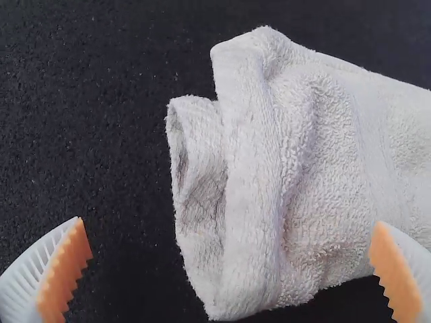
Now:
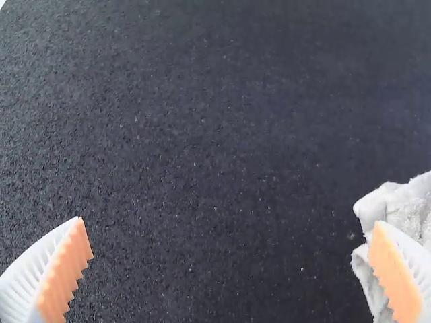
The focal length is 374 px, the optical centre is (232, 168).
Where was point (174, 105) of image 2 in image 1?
out of view
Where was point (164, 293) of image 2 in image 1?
[35, 179]
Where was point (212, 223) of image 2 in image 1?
[102, 88]
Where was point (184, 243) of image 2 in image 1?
[64, 114]
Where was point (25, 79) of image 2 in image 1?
out of view
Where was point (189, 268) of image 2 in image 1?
[67, 146]
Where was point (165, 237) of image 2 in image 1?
[43, 106]
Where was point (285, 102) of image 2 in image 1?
out of view
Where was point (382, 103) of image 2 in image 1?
out of view
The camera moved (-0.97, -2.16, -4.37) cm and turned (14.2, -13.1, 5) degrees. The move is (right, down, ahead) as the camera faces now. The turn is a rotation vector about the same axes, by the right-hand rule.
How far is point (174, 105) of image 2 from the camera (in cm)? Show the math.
Same point in image 1: out of view, so can't triangulate
Depth ≈ 23.0 cm
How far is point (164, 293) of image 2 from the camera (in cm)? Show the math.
Same point in image 1: (35, 179)
Lens distortion: too large to triangulate
Depth ≈ 17.5 cm
